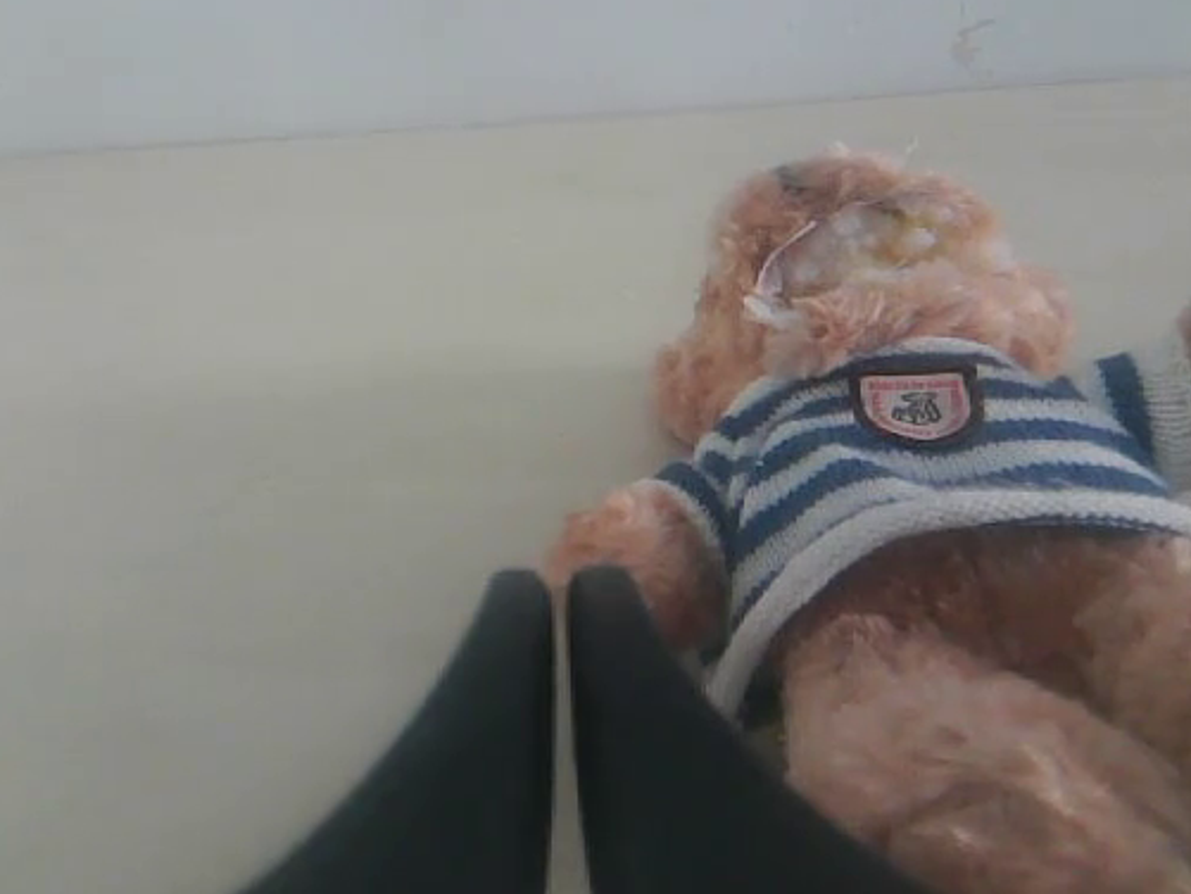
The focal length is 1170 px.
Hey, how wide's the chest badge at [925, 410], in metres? 0.031 m.
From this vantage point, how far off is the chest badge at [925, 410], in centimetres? 30.2 cm.
